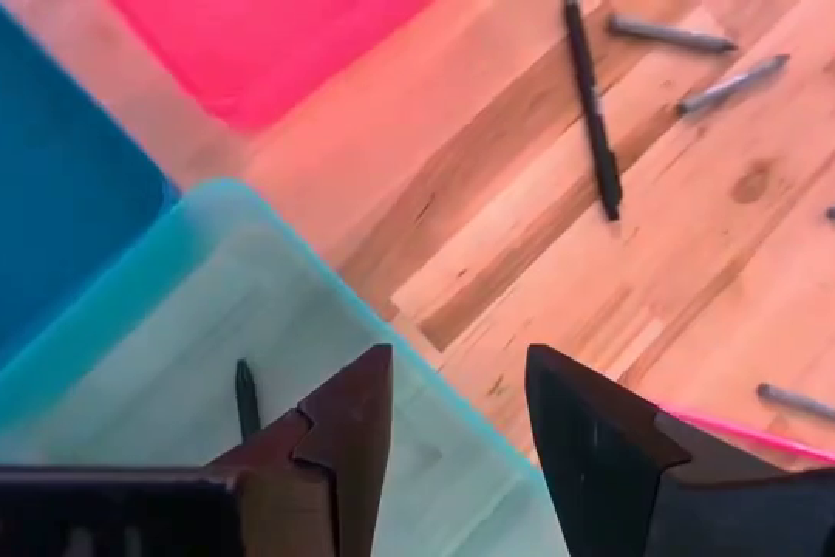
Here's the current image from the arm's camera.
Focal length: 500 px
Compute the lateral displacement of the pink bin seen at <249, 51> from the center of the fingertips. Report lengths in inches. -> left 4.3 in
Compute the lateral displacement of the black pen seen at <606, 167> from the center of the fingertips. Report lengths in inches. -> right 4.0 in
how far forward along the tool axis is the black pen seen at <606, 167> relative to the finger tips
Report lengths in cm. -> approx. 21.4 cm
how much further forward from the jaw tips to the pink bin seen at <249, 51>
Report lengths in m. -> approx. 0.215 m
